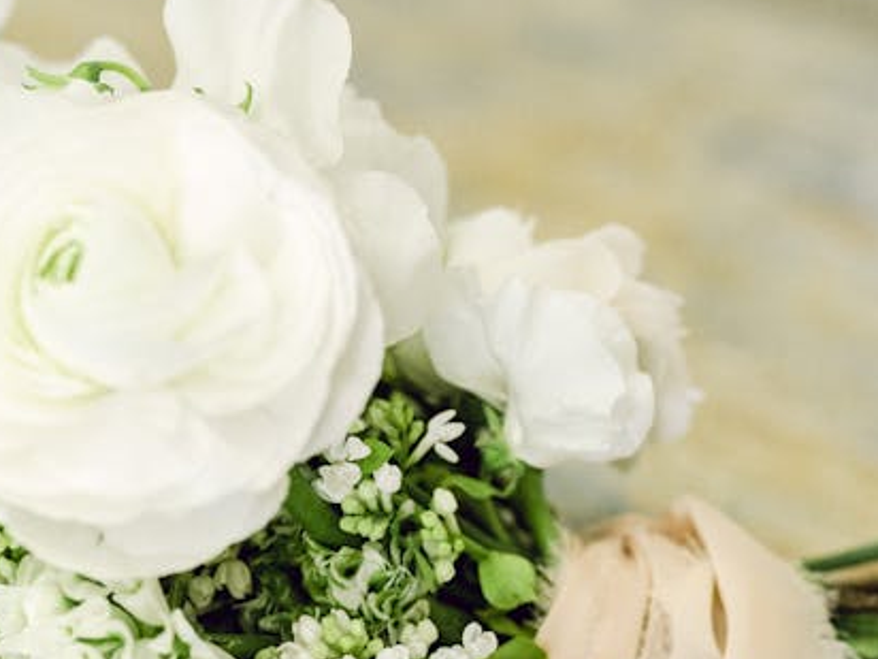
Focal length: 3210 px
Prompt: How much jaw opening does the green and white blossom at (561, 340) require? In mm, please. No need to be exact. Answer in a sentence.
Response: The green and white blossom at (561, 340) is approximately 38 mm in width.

Prompt: Find the depth of the green and white blossom at (561, 340). In mm, please. No need to be exact. Answer in a sentence.
Response: In camera coordinates, the green and white blossom at (561, 340) has a depth of 401 mm.

